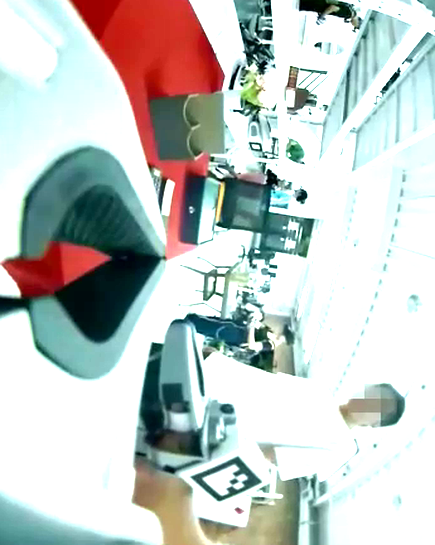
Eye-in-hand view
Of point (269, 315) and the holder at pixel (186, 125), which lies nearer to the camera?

holder at pixel (186, 125)

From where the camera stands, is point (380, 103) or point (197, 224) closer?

point (197, 224)

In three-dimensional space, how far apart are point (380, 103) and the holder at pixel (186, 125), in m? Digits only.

1.91

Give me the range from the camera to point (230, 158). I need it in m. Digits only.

2.25

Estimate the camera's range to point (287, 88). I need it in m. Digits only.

0.61

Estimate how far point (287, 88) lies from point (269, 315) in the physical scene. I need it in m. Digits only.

4.90

